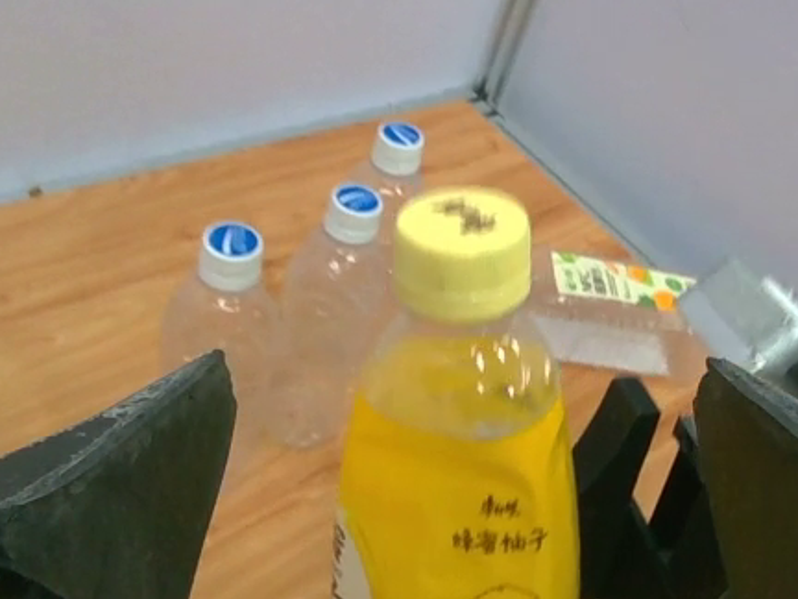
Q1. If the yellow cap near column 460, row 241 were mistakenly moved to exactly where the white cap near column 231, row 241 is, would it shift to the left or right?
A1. left

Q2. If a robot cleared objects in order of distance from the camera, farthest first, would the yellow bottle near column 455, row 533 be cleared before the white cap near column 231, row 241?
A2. no

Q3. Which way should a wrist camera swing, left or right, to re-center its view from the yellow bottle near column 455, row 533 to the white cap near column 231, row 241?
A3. left

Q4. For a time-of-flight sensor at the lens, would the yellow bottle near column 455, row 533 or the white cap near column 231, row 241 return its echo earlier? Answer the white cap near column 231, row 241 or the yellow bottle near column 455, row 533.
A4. the yellow bottle

